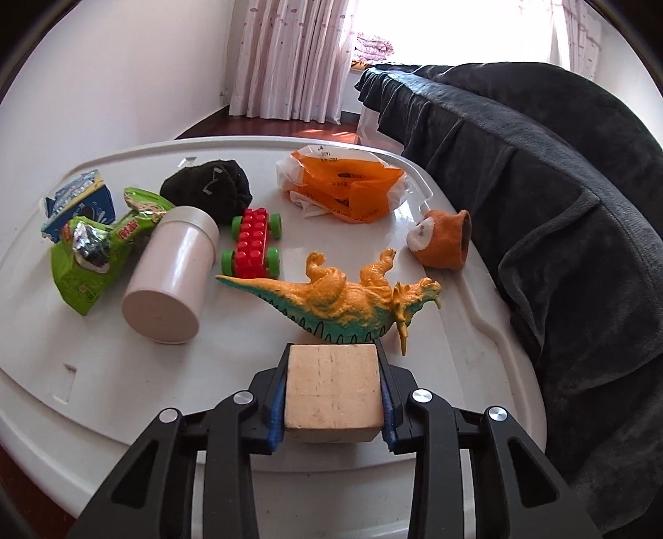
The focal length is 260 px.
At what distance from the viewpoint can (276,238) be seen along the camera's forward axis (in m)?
0.19

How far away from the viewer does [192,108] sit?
3.281 feet

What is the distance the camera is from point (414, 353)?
0.481ft

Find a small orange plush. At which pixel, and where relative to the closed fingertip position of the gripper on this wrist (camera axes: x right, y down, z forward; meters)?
(444, 241), offset (0.081, -0.071, 0.045)

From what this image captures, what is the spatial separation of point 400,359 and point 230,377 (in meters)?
0.10

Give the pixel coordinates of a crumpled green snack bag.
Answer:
[97,257]

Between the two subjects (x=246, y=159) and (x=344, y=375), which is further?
(x=246, y=159)

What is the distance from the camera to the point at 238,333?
138mm

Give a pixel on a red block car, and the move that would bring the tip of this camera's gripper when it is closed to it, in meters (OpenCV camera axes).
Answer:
(253, 245), offset (-0.053, -0.064, 0.029)

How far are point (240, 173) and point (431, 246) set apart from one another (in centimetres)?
16.1

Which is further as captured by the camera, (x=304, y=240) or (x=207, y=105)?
(x=207, y=105)

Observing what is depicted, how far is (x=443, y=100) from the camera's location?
0.973ft

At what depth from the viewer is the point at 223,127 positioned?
1.32 metres

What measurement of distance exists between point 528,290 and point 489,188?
117 mm

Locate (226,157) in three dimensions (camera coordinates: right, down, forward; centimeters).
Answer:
(-13.7, -16.7, 27.4)

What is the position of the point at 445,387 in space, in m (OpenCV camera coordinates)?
(0.067, 0.059, 0.133)

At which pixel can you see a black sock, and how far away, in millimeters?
(209, 189), 168 millimeters

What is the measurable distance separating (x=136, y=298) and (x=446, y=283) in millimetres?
209

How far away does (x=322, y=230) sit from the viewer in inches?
8.22

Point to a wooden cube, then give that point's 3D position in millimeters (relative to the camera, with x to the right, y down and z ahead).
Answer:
(334, 390), at (0, 37, 87)

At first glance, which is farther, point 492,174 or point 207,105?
point 207,105

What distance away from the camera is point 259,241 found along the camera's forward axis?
0.16 metres

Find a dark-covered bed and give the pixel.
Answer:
(560,174)
